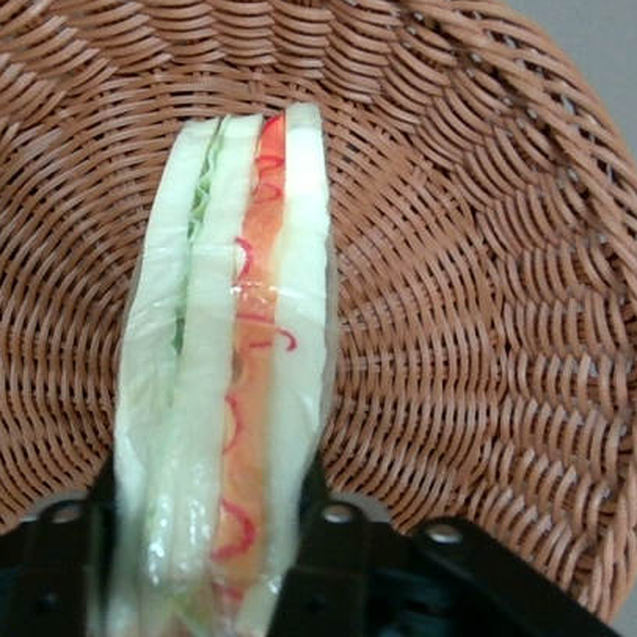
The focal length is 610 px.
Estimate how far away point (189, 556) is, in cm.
11.8
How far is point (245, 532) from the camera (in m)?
0.120
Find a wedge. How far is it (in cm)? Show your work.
Location: (231, 339)
Endpoints: (120, 364), (333, 379)
Size in the image = sqrt((333 - 120)^2 + (379 - 364)^2) = 214 px
Real size: about 5.0 cm
Depth = focal length * real size / size in the image = 610 * 5.0 / 214 = 14.3 cm
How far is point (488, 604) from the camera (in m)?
0.091
